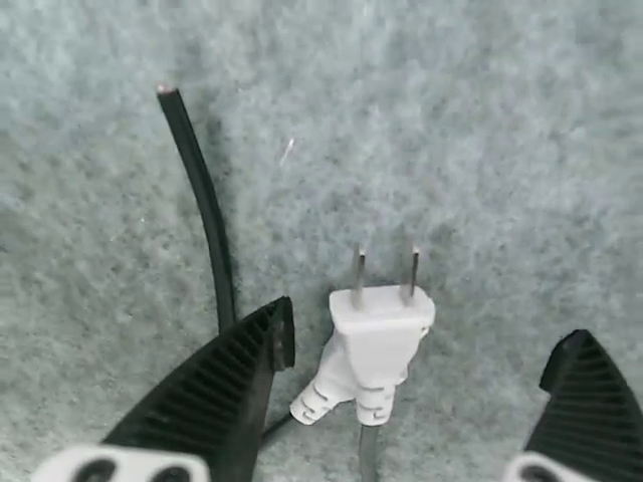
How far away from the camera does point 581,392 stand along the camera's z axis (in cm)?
9.6

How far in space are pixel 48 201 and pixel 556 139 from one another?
13.7 cm

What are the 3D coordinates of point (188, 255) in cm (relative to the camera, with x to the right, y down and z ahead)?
(-4.2, 0.4, 13.3)

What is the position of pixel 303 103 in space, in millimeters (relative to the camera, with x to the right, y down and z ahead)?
(-7, -34, 113)

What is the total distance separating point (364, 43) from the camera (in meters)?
0.105

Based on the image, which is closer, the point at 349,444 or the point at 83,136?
the point at 83,136

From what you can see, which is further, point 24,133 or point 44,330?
point 44,330

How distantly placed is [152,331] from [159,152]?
60 mm

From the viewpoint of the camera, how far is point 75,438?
0.169 metres

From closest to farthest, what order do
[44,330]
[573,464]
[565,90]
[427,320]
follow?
[573,464], [565,90], [427,320], [44,330]

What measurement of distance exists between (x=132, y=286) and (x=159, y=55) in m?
0.069

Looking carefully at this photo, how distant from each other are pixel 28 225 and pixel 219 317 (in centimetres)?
6.2

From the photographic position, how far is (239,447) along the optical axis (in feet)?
0.294

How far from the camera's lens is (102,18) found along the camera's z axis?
0.354ft

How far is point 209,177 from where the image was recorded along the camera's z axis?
0.398ft

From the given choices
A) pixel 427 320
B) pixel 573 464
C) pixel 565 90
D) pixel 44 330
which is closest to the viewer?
pixel 573 464

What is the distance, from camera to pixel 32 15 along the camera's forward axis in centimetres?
10.8

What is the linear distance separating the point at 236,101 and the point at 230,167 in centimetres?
1.7

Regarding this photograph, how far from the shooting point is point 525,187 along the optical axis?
4.54 inches

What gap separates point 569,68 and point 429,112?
0.031 metres

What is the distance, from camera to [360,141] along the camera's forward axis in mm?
115

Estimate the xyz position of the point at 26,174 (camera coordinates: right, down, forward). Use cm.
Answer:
(-8.5, -1.9, 12.7)

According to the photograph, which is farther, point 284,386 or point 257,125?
point 284,386
